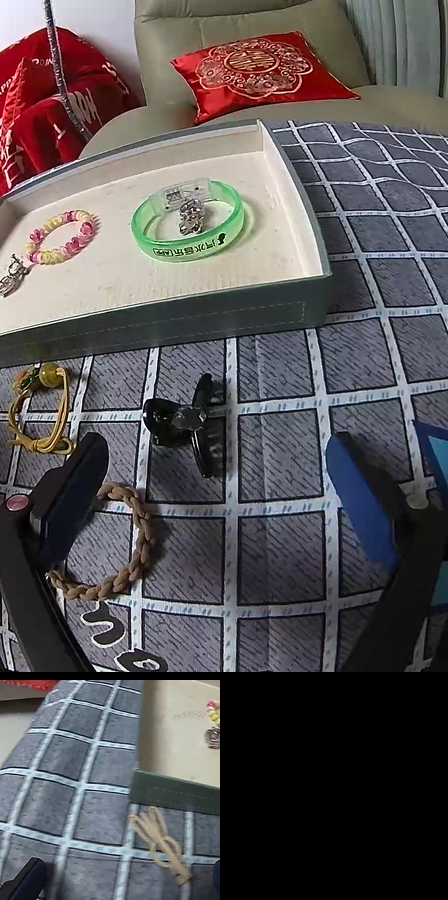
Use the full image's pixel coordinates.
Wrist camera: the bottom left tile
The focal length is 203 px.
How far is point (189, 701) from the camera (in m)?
0.20
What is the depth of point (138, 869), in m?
0.12
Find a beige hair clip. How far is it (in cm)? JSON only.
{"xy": [161, 843], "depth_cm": 12.5}
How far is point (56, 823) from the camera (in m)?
0.12
